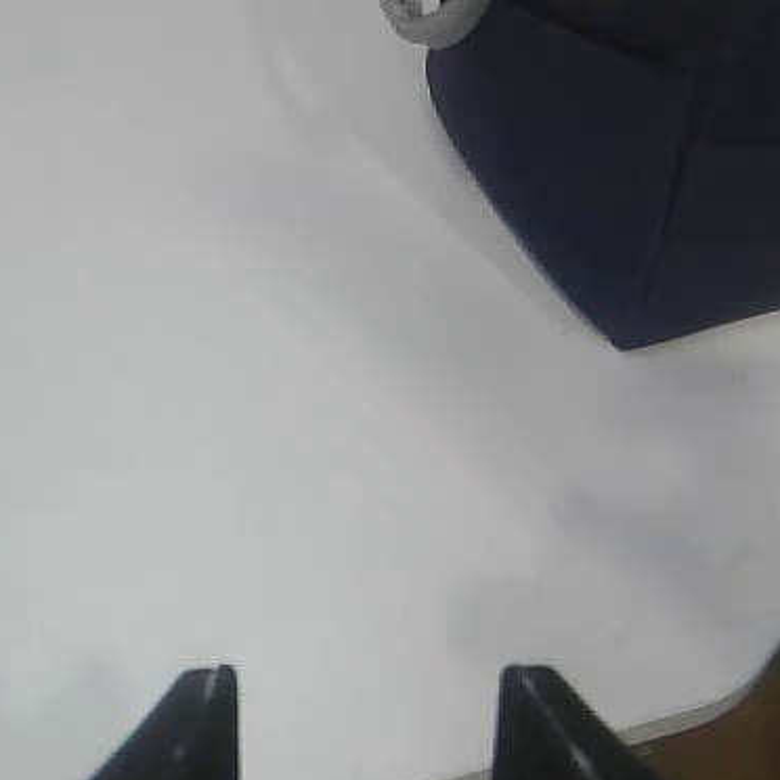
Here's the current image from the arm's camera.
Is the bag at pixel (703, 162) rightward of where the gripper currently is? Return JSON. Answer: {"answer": true}
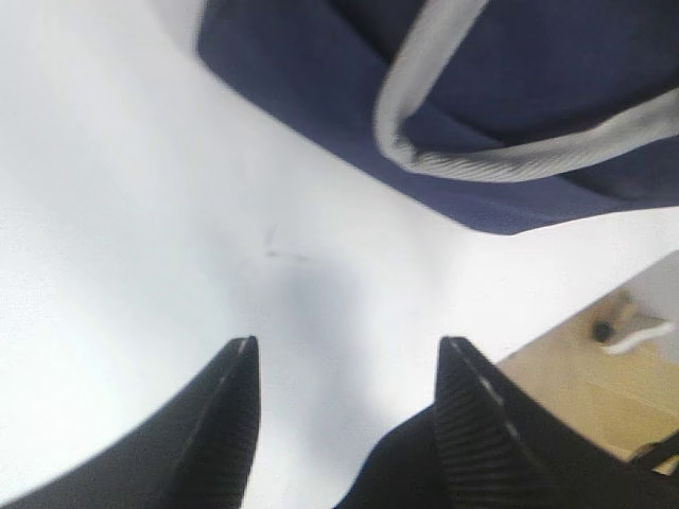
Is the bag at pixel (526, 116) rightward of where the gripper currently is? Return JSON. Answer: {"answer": true}
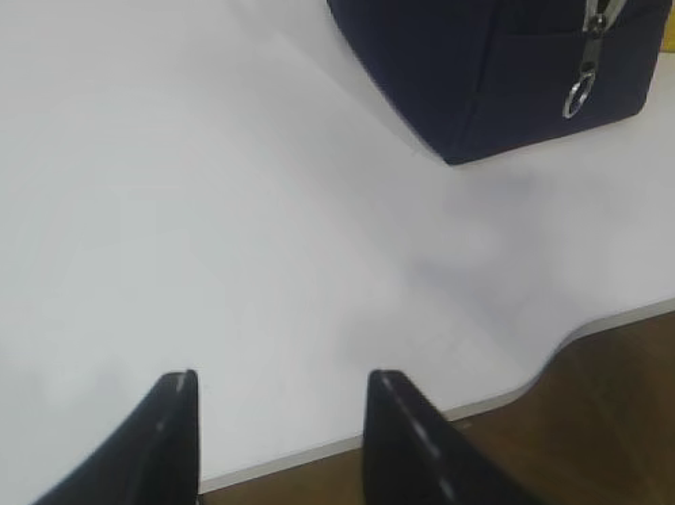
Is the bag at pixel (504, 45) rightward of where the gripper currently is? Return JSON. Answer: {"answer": true}
